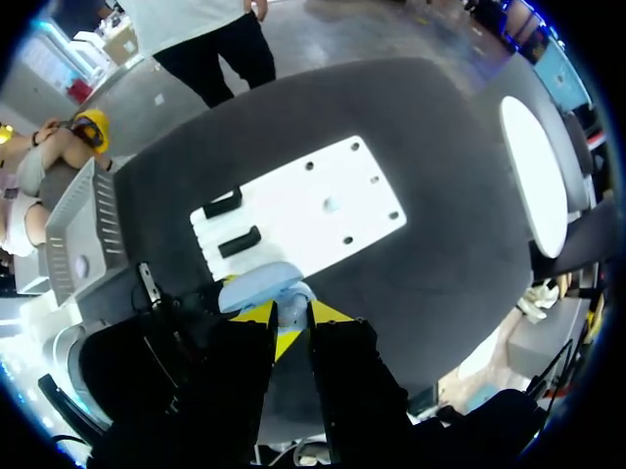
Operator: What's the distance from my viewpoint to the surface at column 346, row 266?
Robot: 11.1in
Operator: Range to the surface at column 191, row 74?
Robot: 19.1in
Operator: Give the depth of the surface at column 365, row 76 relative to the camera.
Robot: 12.7in
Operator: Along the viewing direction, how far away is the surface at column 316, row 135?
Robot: 12.1in
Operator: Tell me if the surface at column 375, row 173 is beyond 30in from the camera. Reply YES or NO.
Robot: NO
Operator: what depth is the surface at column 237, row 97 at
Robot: 12.6in
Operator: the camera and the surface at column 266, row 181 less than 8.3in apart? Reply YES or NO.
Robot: NO
